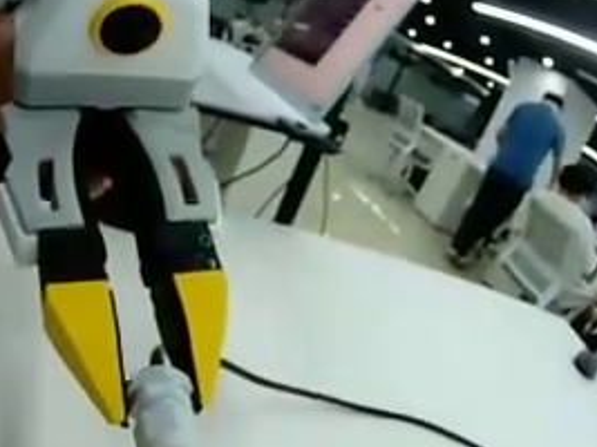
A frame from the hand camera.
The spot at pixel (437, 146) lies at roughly 4.267 m from the camera.
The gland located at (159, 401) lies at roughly 0.138 m from the camera.
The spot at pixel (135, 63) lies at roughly 0.184 m from the camera.
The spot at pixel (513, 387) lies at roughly 0.597 m from the camera.
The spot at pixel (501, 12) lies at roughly 4.719 m from the camera.
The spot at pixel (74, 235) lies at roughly 0.167 m from the camera.
